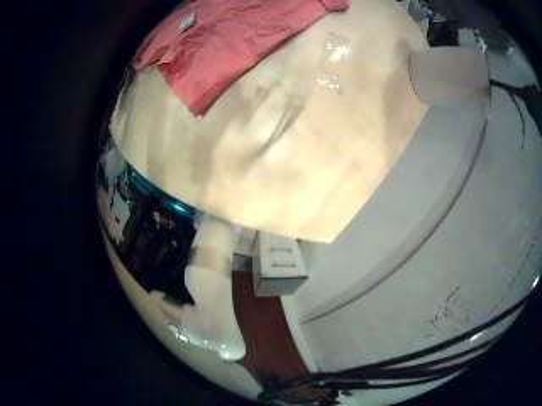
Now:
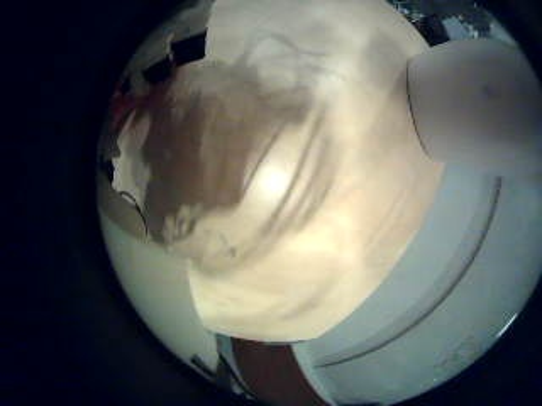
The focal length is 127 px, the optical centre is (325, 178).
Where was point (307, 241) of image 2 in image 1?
[366, 102]
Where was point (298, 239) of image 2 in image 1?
[364, 99]
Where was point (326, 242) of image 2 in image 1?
[372, 107]
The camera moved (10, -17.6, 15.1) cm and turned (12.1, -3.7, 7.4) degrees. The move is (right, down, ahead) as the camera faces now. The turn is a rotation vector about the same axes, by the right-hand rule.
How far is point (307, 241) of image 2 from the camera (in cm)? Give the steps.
In image 1: (366, 102)
Lens distortion: too large to triangulate
Depth by eye ≈ 10.7 cm
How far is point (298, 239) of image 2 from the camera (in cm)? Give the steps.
In image 1: (364, 99)
Lens distortion: too large to triangulate
Depth by eye ≈ 10.3 cm
